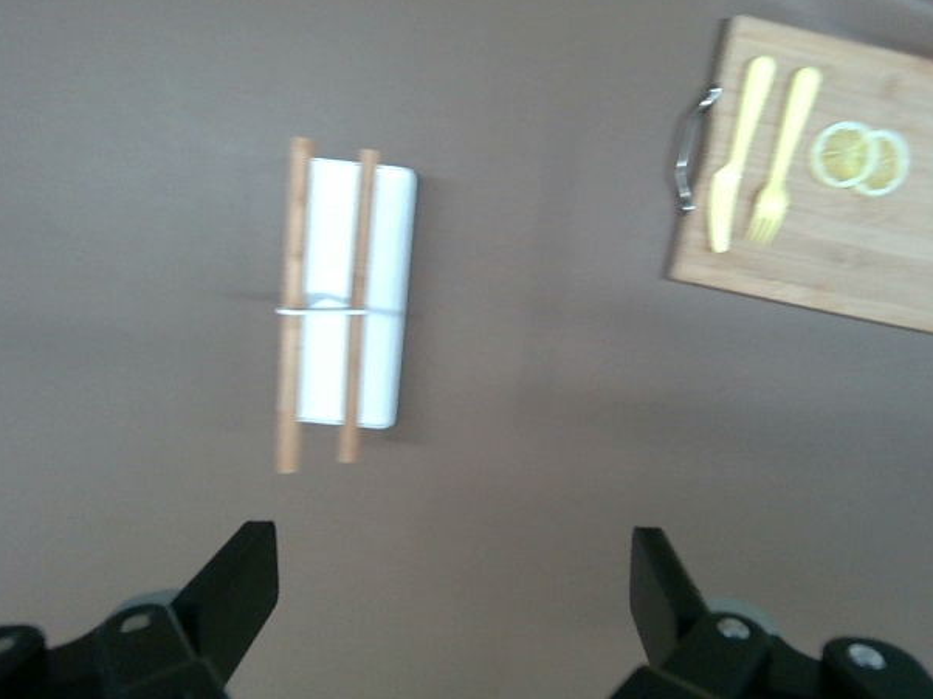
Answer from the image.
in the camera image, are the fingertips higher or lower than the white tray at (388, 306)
lower
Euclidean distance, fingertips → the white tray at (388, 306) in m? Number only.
0.398
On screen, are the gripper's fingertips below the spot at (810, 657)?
no
